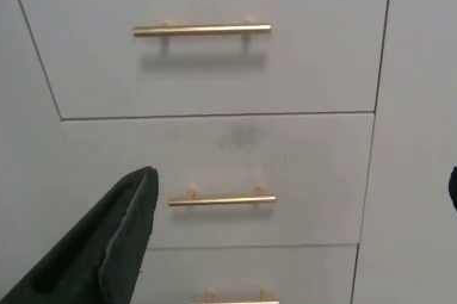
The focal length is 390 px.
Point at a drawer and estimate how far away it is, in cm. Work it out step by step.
Pixel: (298, 69)
Edges: (37, 45), (381, 45)
Apparent size = 381 - 37 = 344 px
Actual size ≈ 41.7 cm
Depth = focal length · actual size / apparent size = 390 · 41.7 / 344 = 47.3 cm
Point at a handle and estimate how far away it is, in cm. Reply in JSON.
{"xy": [264, 302], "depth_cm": 73.3}
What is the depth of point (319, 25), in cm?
46.1
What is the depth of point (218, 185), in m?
0.59
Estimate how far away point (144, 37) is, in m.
0.45
